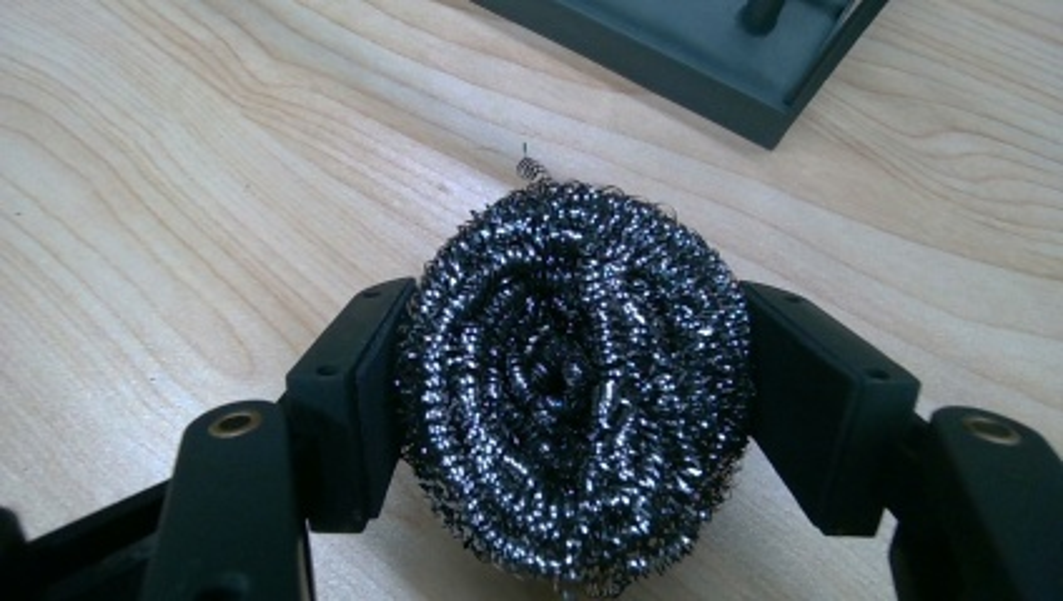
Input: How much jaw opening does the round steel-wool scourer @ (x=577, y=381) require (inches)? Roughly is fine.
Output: 2 in
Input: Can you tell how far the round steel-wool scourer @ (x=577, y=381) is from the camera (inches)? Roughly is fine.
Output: 3 in
